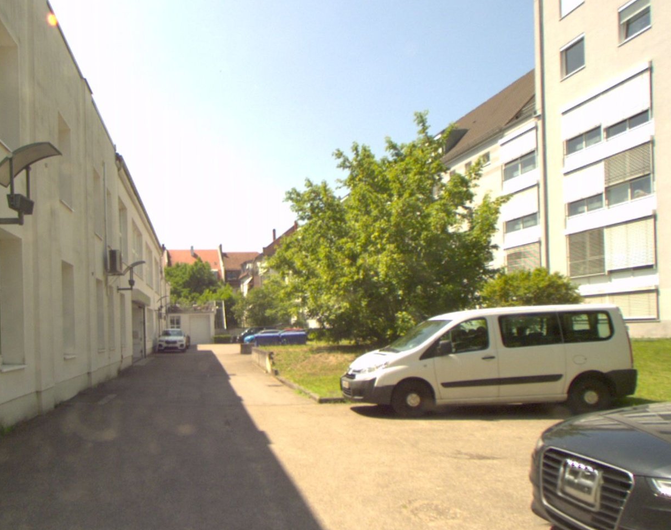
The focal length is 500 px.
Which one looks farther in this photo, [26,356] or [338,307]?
[338,307]

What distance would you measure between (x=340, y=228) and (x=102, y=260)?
347 inches

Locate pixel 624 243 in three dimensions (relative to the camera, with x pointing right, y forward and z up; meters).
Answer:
(11.98, 26.44, 0.71)

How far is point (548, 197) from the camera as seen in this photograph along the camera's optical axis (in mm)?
30537

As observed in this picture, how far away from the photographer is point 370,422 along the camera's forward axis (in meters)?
9.38

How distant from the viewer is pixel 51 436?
7176 mm

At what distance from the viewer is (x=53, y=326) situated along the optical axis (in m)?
9.53

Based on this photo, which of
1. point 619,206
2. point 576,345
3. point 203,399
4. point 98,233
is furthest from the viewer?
point 619,206

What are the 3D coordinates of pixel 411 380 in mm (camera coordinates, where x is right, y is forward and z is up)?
(1194, 9117, -2014)

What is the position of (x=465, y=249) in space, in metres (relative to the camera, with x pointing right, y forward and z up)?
(3.66, 17.18, 0.39)

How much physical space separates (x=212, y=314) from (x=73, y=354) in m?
48.2

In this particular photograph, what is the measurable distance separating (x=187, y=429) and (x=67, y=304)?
18.0 ft

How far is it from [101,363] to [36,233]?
7.06 metres

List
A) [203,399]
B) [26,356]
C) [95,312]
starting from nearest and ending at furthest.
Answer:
1. [26,356]
2. [203,399]
3. [95,312]

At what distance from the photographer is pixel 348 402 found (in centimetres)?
958

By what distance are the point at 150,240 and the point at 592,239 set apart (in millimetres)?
24659

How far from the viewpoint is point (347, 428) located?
8616mm

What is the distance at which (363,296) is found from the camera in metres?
19.7

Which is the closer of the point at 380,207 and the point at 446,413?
the point at 446,413

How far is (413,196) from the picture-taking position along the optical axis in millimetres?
20949

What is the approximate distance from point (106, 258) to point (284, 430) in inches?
421

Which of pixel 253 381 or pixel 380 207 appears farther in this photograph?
pixel 380 207

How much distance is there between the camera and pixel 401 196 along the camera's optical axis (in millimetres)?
17617
